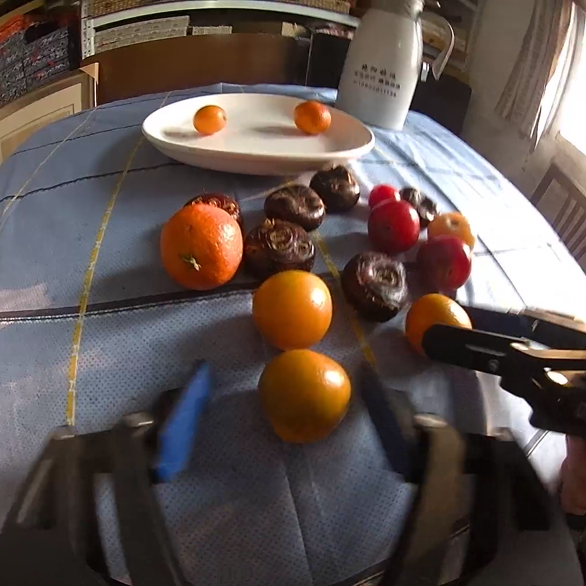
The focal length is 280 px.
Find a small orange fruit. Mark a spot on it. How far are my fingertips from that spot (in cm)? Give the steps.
Where the fingertips would meet: at (284, 369), depth ≈ 13.1 cm
Small orange fruit: at (304, 396), depth ≈ 9.2 cm
Ahead = object depth - fingertip depth = 9.2 - 13.1 = -3.9 cm
Right of the fingertips ≈ 0.7 cm
Down from the fingertips ≈ 0.0 cm
Distance = sqrt(ahead^2 + right^2 + down^2) = sqrt((-3.9)^2 + 0.7^2 + 0.0^2) = 4.0 cm
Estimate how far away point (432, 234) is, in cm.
19.5
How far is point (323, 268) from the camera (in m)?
0.177
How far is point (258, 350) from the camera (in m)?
0.137
